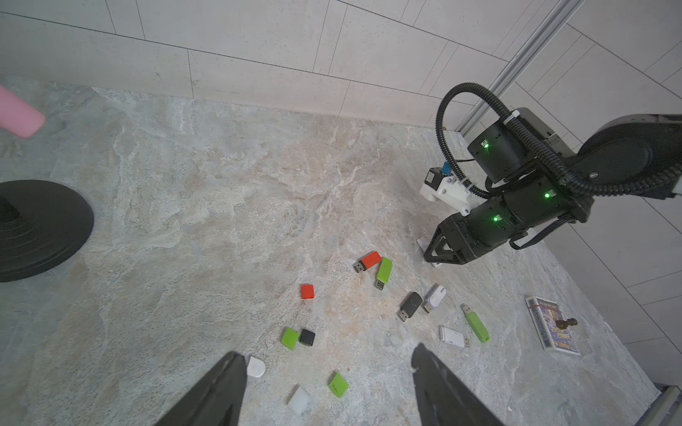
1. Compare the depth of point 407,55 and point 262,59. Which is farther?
Farther: point 407,55
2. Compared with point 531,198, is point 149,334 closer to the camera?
yes
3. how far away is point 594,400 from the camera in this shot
The depth is 38.7 cm.
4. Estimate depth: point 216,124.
That's 41.9 cm.
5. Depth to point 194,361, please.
Roughly 24.3 cm.
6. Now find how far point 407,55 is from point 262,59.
My estimate is 31.5 cm.
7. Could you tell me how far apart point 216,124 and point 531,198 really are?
Best guess: 48.5 cm.
